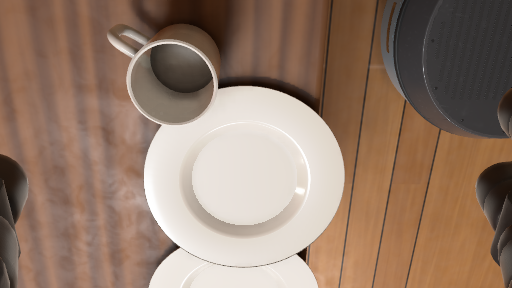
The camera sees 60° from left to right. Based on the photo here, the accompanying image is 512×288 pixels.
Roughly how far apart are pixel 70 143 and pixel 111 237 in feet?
0.50

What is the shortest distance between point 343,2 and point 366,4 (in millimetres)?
72

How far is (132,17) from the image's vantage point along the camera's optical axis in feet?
1.64

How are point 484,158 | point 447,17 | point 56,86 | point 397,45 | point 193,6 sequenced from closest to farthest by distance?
point 193,6 → point 56,86 → point 447,17 → point 397,45 → point 484,158

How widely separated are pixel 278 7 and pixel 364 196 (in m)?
1.26

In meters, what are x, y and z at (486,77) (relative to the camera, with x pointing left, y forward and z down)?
(-0.600, 1.146, -0.173)

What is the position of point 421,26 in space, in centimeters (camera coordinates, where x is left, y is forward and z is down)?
(-41.5, 110.4, -29.5)

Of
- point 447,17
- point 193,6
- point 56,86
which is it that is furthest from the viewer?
point 447,17

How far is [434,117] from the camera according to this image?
4.063 feet

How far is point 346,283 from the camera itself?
6.013 ft

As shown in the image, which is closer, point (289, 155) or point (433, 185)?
point (289, 155)

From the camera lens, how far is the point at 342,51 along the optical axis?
1.41 m

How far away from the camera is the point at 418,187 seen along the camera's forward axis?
163.9cm

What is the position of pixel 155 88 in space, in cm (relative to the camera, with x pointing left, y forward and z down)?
(11.5, 50.4, -6.4)

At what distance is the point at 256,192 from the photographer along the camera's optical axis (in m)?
0.59

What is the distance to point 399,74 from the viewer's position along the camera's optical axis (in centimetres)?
123.2

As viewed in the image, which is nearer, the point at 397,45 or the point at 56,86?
the point at 56,86

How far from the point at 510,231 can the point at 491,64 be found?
1160mm

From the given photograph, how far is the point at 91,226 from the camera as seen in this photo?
24.47 inches

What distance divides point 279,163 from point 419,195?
1.24m

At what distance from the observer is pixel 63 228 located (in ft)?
2.04

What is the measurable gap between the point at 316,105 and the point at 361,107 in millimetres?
989

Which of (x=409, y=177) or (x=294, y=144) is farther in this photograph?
(x=409, y=177)
